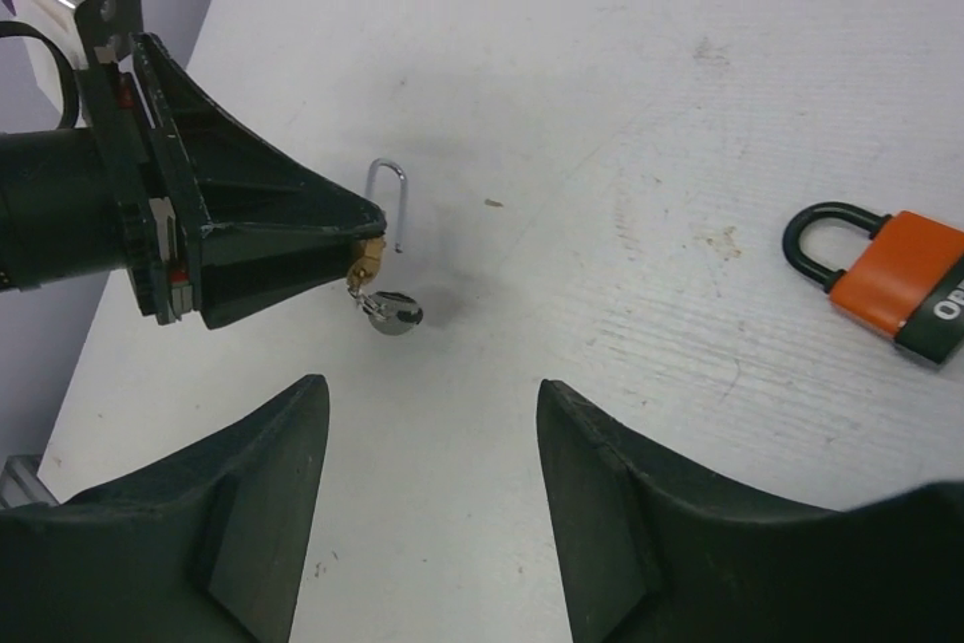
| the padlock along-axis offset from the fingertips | 6 cm |
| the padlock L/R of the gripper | right |
